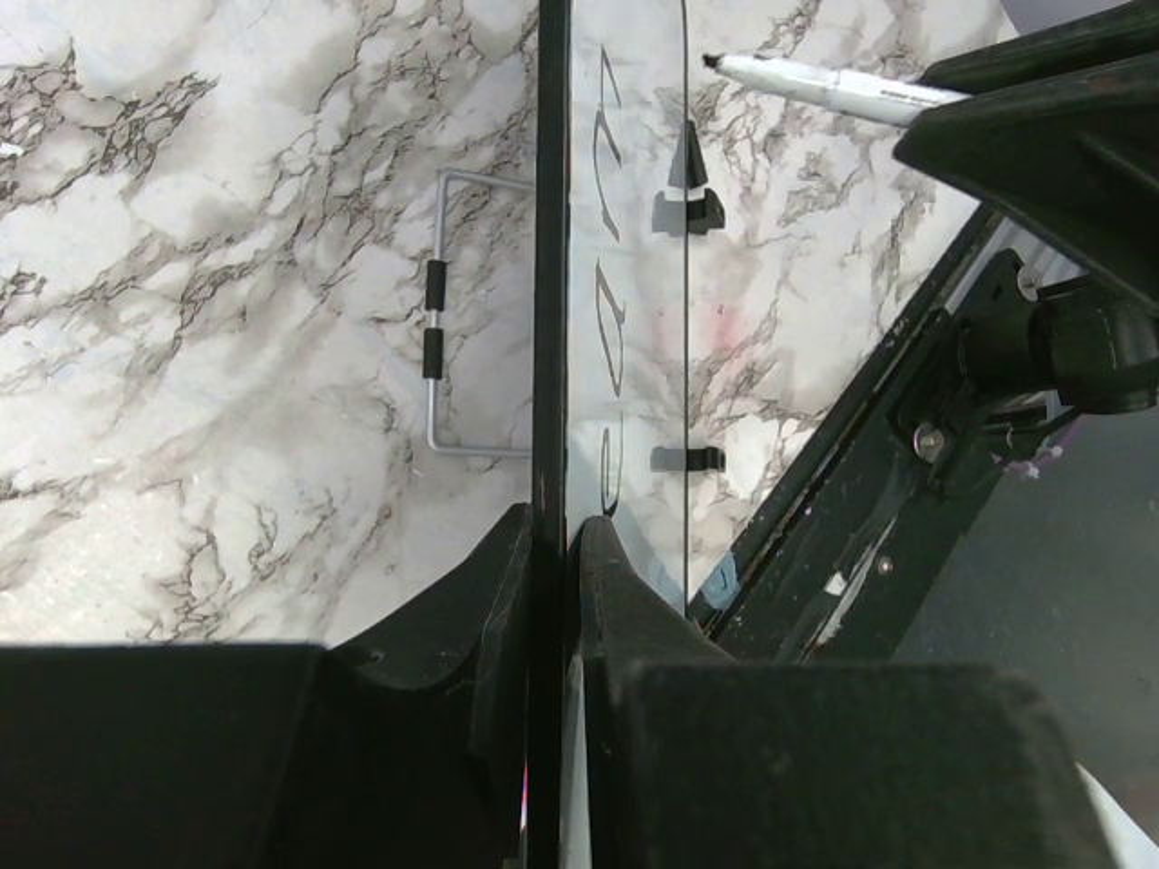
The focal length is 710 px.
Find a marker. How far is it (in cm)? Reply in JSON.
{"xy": [871, 98], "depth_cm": 16.8}
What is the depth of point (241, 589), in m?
0.330
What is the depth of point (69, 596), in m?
0.302
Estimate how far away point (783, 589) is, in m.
0.463
